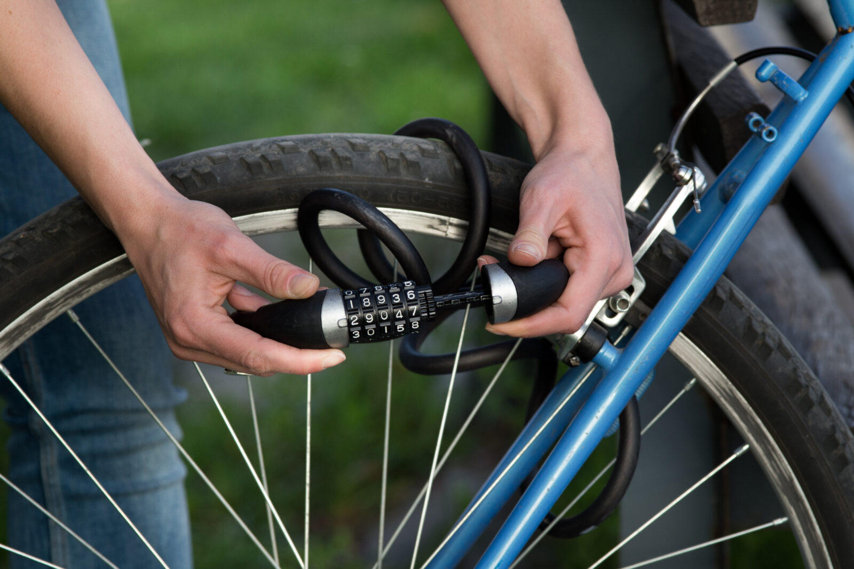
Estimate the distance between the camera and the number dial at 387,311.
[A] 0.701 metres [B] 1.106 metres
A
Does the number dial at 387,311 have a width larger than 0.02 metres?
[A] No [B] Yes
B
